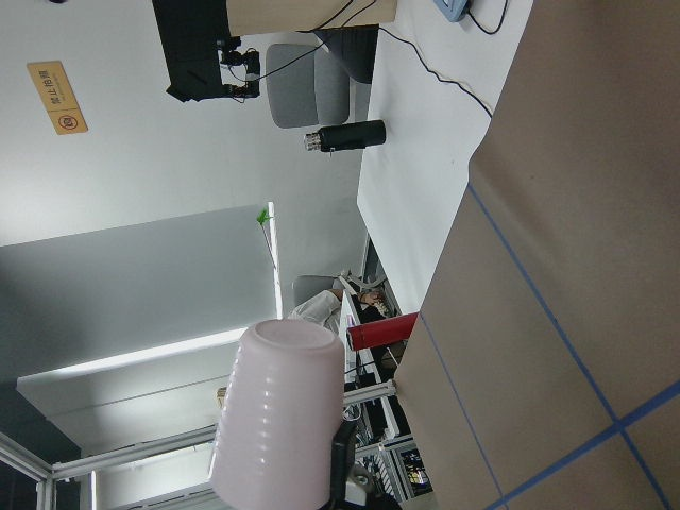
Q1. Can you tell how far point (415, 18) is from the camera? Measure in mm. Roughly is fine. Leave out the unit.
A1. 1077

Q2. the depth at point (109, 464)? Measure in mm. Roughly is fine. Leave out the unit.
A2. 1226

Q3. How far away does point (204, 91) sit from the point where this was shot? Measure in mm. Roughly is fine. Leave out the unit.
A3. 1192

Q4. Between point (260, 471) and point (78, 80), what's the distance? Measure in mm. Roughly is fine. Leave out the unit.
A4. 2649

Q5. Say the depth of point (524, 104). Measure in mm. Roughly is fine. Leave out the unit.
A5. 611

